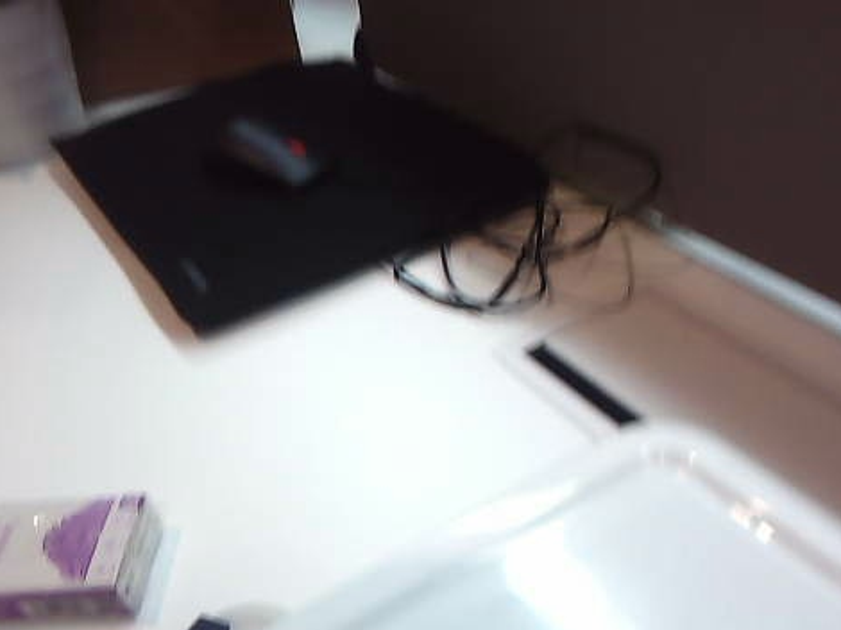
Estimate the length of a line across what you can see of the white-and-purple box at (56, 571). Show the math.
Physical size ~ 5.4 cm
Endpoints: (54, 501), (58, 613)
Size in pixels = sqrt((58 - 54)**2 + (613 - 501)**2) = 112 px
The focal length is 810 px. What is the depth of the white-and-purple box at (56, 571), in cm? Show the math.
Distance from the camera = focal length * physical size / size in pixels = 810 * 5.4 / 112 = 39.1 cm
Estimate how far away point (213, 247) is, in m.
0.553
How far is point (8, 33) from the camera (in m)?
0.673
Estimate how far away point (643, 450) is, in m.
0.406
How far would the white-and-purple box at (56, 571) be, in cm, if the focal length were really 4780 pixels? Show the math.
Distance from the camera = focal length * physical size / size in pixels = 4780 * 5.4 / 112 = 230.5 cm
